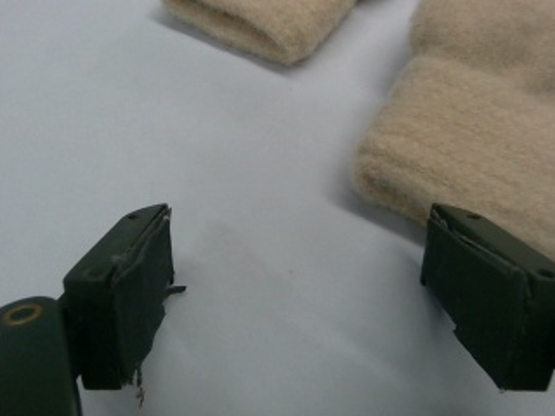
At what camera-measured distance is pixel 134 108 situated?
136 mm

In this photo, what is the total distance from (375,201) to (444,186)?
1.9 centimetres

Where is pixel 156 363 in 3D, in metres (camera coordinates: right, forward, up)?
(-0.030, 0.094, -0.039)

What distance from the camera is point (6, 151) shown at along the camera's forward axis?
0.413ft

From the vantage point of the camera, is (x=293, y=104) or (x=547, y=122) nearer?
(x=547, y=122)

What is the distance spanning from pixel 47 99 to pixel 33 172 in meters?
0.03

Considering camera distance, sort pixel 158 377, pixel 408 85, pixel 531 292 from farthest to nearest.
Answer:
pixel 408 85 → pixel 158 377 → pixel 531 292

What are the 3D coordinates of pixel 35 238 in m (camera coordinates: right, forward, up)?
(-0.073, 0.110, -0.009)

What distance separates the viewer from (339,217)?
11.6 cm

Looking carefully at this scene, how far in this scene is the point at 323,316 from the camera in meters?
0.10

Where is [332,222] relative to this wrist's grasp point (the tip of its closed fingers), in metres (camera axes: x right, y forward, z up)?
(0.011, 0.002, 0.002)

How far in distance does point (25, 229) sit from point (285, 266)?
80mm

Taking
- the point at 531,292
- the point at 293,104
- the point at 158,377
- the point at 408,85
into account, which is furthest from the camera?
the point at 293,104

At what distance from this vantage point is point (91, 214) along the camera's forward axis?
0.12 m

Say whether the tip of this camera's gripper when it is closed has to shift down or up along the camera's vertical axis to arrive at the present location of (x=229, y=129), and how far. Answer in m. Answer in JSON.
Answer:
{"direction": "up", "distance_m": 0.034}

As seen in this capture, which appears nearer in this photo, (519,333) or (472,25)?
(519,333)

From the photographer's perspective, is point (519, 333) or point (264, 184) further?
point (264, 184)

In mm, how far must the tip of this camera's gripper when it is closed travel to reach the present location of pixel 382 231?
26

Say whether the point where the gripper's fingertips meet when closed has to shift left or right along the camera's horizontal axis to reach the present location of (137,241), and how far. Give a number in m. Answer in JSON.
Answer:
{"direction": "left", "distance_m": 0.031}

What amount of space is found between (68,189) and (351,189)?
9.1cm

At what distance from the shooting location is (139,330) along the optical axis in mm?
67

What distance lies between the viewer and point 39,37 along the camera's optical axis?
0.16m

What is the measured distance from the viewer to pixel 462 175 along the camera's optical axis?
4.01 inches

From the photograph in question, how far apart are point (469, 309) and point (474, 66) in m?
0.08

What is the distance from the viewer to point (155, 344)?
0.10 m

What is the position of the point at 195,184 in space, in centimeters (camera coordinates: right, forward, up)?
(-2.7, 12.1, 0.8)
